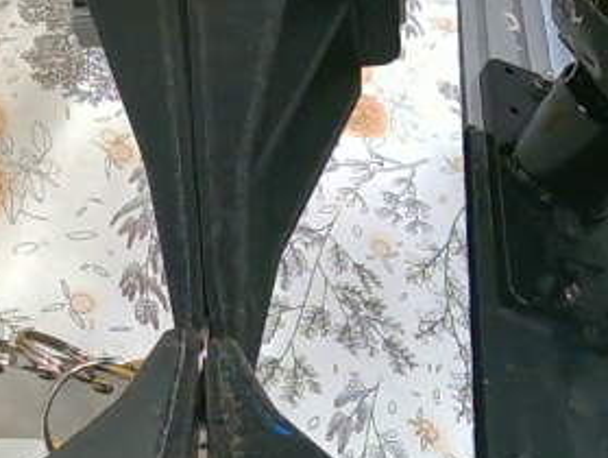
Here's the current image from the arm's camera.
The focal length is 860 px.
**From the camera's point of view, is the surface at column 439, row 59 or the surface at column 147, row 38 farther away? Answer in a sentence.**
Of the surface at column 147, row 38 and the surface at column 439, row 59, the camera is farther from the surface at column 439, row 59.

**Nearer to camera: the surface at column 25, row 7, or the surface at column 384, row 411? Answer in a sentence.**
Weighing the surface at column 25, row 7 against the surface at column 384, row 411 for camera distance, the nearer is the surface at column 384, row 411.

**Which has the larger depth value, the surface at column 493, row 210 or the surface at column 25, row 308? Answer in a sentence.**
In terms of distance to the camera, between the surface at column 493, row 210 and the surface at column 25, row 308 the larger belongs to the surface at column 493, row 210.

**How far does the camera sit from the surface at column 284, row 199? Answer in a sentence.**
The surface at column 284, row 199 lies at roughly 7in from the camera.

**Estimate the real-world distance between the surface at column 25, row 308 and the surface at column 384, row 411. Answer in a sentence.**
The surface at column 384, row 411 lies at a distance from the surface at column 25, row 308 of about 6in.

